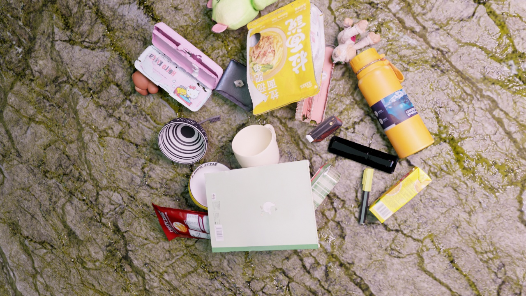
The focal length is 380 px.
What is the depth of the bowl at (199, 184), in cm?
92.2
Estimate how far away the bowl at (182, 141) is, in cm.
94.5
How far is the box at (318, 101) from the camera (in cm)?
85.0
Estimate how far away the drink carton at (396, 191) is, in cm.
79.8
